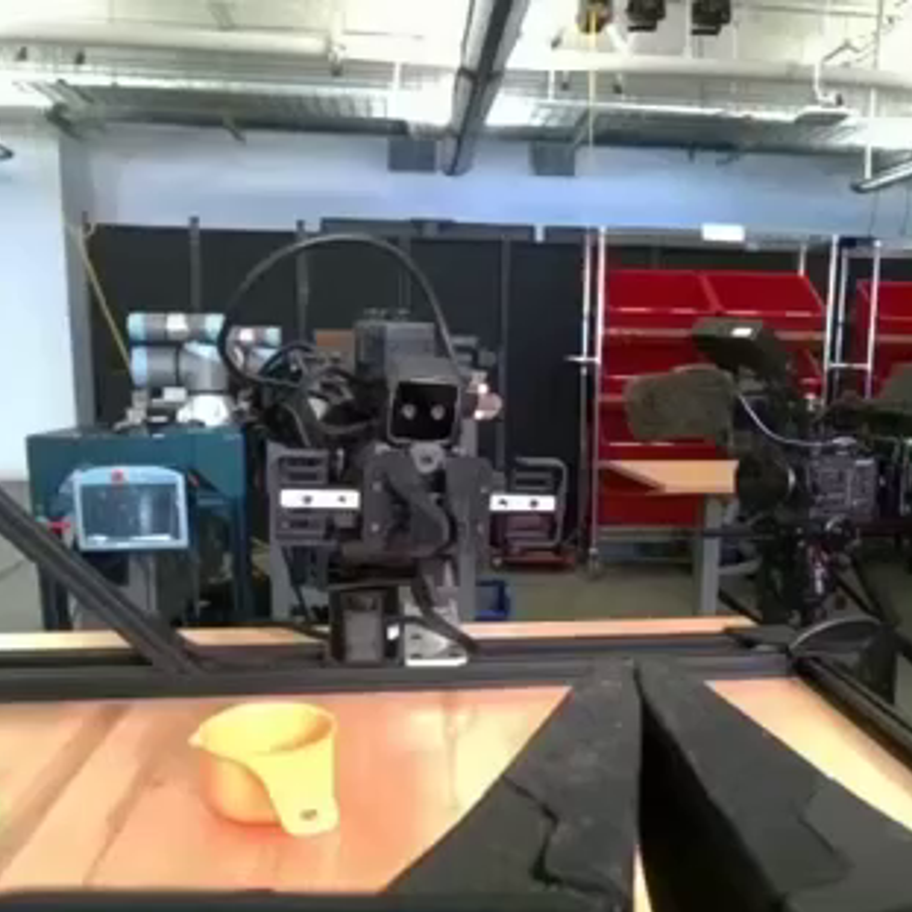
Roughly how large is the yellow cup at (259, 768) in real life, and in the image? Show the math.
True size ≈ 7.7 cm
Endpoints: (203, 768), (332, 768)
Apparent size = 332 - 203 = 129 px
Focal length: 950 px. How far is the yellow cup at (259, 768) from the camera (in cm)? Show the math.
Depth = focal length · true size / apparent size = 950 · 7.7 / 129 = 56.7 cm
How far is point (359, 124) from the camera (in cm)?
457.2
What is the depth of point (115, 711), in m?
0.712
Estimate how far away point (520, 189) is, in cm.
473.9
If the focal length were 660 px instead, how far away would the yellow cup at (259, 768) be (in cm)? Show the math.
Depth = focal length · true size / apparent size = 660 · 7.7 / 129 = 39.4 cm
